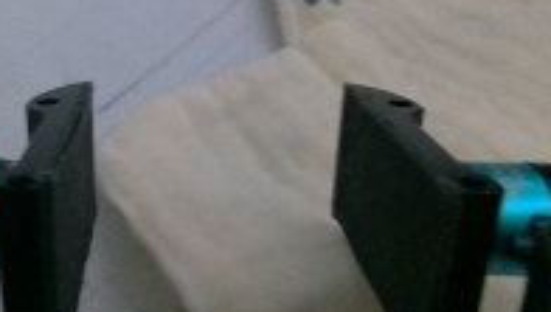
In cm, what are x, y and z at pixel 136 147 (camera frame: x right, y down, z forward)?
(-3.3, -0.2, 14.3)

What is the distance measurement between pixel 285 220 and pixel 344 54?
2.12 inches

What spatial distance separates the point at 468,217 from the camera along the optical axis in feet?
0.247

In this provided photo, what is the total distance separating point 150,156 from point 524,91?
0.347 ft

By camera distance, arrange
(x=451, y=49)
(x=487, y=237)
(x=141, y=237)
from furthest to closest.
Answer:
1. (x=451, y=49)
2. (x=141, y=237)
3. (x=487, y=237)

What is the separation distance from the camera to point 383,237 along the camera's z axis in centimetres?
9.3

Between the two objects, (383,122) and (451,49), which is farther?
(451,49)

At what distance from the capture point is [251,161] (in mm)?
150

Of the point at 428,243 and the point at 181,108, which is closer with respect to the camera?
the point at 428,243

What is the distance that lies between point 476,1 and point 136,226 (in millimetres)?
126

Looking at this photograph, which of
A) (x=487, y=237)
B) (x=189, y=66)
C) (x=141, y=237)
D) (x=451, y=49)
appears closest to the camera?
(x=487, y=237)

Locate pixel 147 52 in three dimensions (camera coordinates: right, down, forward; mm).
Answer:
(-34, -27, 157)

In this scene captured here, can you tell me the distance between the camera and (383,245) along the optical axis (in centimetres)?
9.3

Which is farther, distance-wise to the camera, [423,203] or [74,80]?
[74,80]

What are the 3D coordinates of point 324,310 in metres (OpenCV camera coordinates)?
(0.009, 0.032, 0.136)

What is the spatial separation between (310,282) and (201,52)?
0.065m

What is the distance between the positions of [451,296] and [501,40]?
12.9cm

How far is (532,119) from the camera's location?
177 millimetres

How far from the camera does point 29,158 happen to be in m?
0.075

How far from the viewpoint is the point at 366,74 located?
0.561ft

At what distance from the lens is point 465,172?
0.260 ft

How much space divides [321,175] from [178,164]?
3.5 cm

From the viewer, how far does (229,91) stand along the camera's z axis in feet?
0.516
